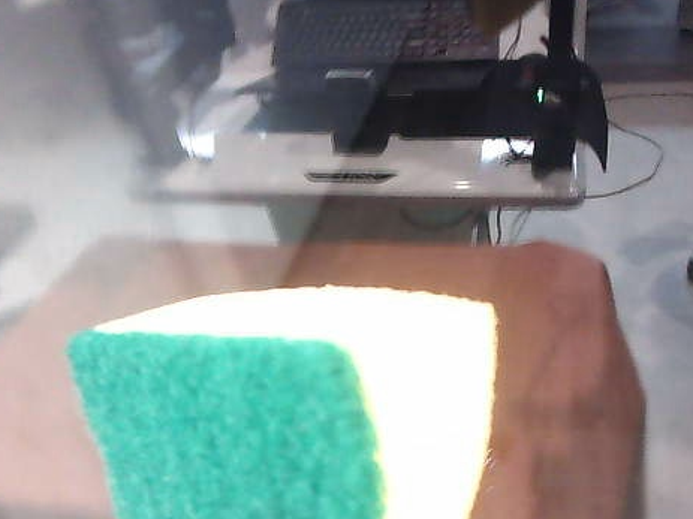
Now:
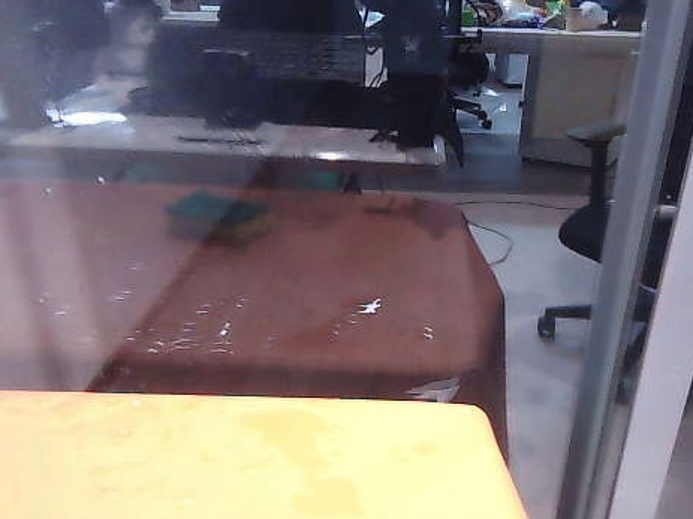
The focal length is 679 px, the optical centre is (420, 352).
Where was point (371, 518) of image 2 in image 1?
out of view
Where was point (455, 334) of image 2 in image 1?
[590, 495]
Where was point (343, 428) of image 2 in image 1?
out of view
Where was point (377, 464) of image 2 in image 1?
out of view
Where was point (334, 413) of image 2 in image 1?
out of view
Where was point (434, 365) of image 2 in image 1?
out of view
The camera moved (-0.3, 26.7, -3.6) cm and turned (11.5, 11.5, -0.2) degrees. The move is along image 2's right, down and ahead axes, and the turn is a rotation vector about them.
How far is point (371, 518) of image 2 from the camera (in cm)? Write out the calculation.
Same point in image 1: out of view, so can't triangulate
Depth: about 40.8 cm
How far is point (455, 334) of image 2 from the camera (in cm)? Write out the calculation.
Same point in image 1: (590, 495)
Lens distortion: small
Corrected for the turn = (590, 495) rotated by (-11.5, -11.5, 0.2) degrees = (455, 640)
Shift in y = 640 - 334 = 306 px
Pixels from centre = 640 - 352 = 288 px
Depth = (focal length * move down - pixels from centre * move ahead) / shift = (679 * 26.7 - 288 * (-3.6)) / 306 = (18129.3 - (-1036.8)) / 306 = 19166.1 / 306 = 62.6 cm
